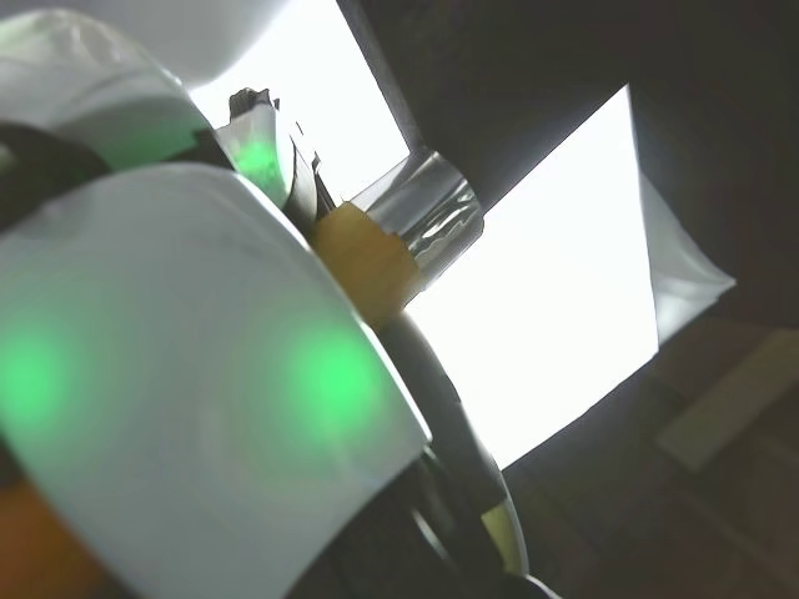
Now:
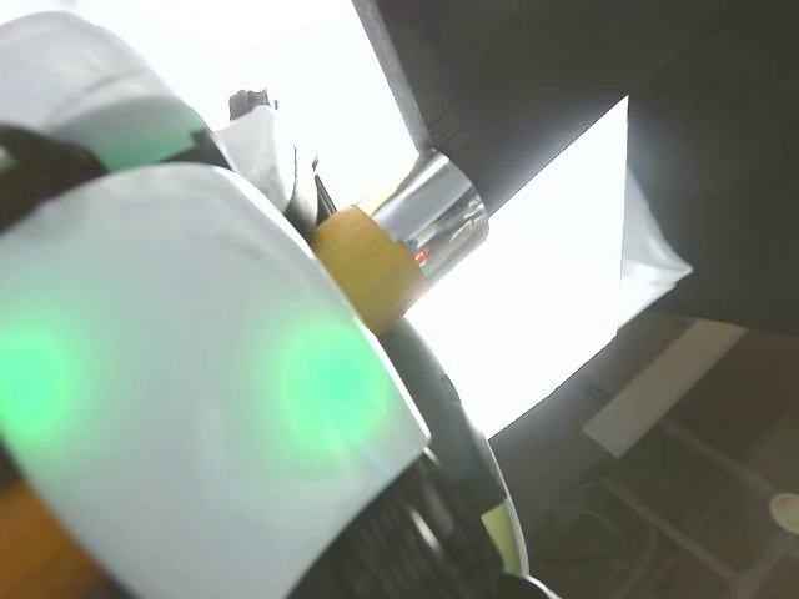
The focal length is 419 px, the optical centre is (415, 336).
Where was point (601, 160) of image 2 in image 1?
[608, 186]
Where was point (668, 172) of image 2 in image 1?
[692, 187]
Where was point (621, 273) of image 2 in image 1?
[652, 287]
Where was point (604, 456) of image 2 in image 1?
[680, 469]
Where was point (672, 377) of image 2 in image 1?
[760, 384]
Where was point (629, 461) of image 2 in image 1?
[711, 475]
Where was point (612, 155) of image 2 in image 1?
[620, 179]
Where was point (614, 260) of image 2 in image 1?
[641, 278]
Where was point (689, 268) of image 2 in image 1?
[732, 281]
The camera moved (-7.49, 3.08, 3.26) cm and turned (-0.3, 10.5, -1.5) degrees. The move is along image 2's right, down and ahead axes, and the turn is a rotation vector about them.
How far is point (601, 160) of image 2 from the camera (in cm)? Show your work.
Same point in image 1: (608, 186)
Lens distortion: small
With the camera's turn undone = (608, 186) rotated by (0.3, -10.5, 1.5) degrees = (525, 197)
Disparity in x = 525 - 601 = -76 px
Pixels from centre = 525 - 415 = 110 px
Depth = (focal length · move right - pixels from centre · move ahead) / disparity = (419 · (-7.49) - 110 · 3.26) / (-76) = (-3138.31 - 358.6) / (-76) = -3496.91 / (-76) = 46.0 cm
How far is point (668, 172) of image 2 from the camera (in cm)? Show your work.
Same point in image 1: (692, 187)
Lens distortion: too large to triangulate
Depth ≈ 51.7 cm
